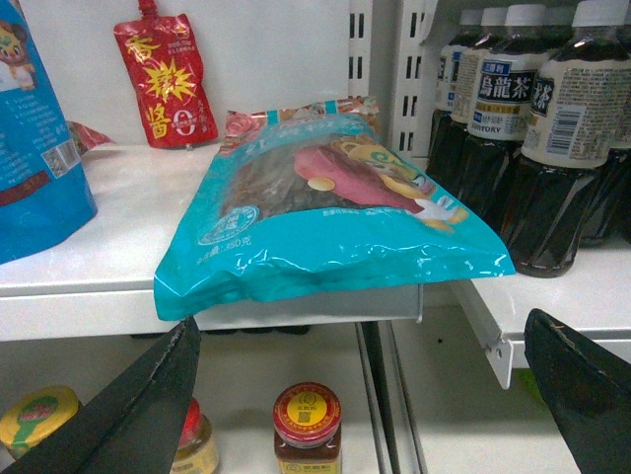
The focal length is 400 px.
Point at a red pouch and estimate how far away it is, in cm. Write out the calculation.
Location: (159, 46)
Edge pixels: (132, 83), (201, 61)
Span in pixels = sqrt((201 - 132)**2 + (83 - 61)**2) = 72 px
True span ~ 9.0 cm
Depth = focal length * true span / span in pixels = 400 * 9.0 / 72 = 50.0 cm
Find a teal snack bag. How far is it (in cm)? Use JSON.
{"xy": [303, 207], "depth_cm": 25.8}
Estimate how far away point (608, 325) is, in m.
0.296
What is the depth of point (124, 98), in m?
0.518
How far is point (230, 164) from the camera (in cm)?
40.5
